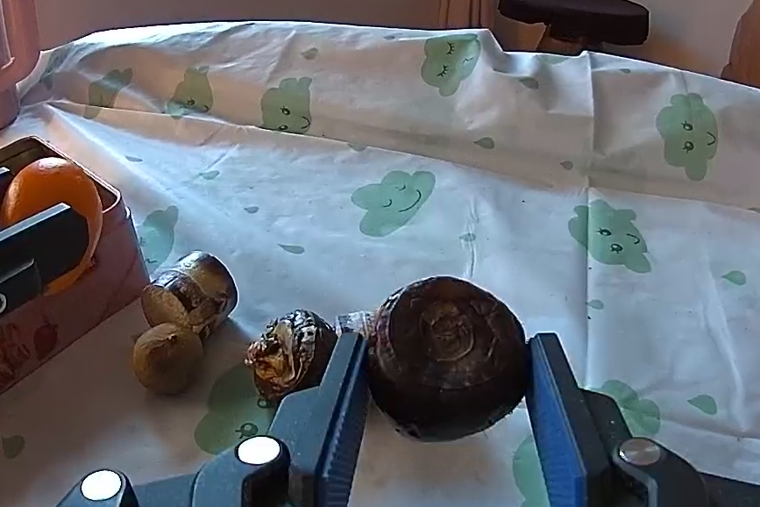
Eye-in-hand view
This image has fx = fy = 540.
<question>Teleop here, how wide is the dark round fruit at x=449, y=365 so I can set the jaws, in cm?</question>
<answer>3.4 cm</answer>
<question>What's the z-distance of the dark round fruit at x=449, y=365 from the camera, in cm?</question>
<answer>10.8 cm</answer>
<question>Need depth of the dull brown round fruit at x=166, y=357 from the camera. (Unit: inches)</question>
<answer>6.8 in</answer>
